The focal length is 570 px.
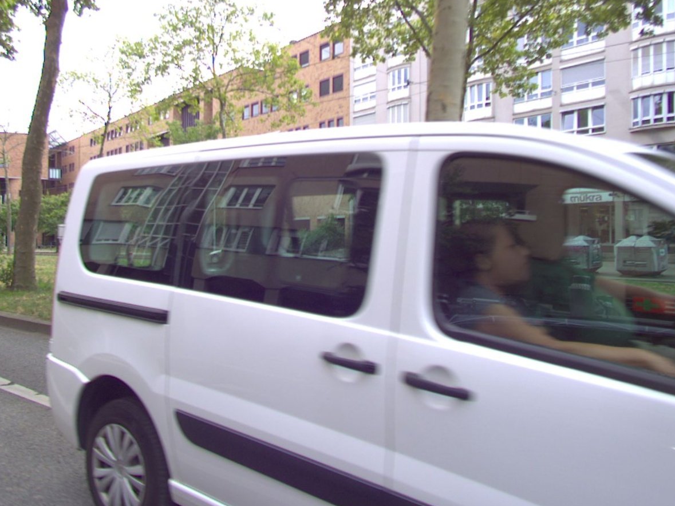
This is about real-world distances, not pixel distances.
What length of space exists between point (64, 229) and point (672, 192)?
286 cm

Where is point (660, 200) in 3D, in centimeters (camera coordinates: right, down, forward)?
(82, -13, 154)

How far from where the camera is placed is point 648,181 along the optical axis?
1565 mm

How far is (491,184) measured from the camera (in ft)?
5.74

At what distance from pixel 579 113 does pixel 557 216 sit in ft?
5.21

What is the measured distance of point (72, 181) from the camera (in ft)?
10.2

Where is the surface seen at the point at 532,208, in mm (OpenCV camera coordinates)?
(1067, -244, 3280)

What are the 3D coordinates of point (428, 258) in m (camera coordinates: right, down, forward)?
(0.27, 0.01, 1.77)

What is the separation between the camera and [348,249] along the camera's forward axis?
7.14 feet

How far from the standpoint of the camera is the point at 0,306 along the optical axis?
33.5 feet

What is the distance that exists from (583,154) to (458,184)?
1.14 feet

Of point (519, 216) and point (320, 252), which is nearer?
point (320, 252)

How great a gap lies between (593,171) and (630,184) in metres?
0.09

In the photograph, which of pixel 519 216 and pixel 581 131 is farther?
pixel 519 216

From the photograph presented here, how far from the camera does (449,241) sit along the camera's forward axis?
1817mm

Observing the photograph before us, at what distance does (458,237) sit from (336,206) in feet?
1.80

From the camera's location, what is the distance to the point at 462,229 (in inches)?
69.6

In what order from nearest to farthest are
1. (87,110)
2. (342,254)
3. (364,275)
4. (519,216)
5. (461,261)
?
(461,261)
(342,254)
(519,216)
(364,275)
(87,110)

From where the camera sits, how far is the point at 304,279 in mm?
4095

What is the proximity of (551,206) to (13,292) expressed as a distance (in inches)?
480

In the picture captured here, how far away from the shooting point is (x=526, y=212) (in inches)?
125

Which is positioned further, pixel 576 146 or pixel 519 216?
pixel 519 216

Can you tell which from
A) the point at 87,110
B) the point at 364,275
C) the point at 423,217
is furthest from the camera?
the point at 87,110
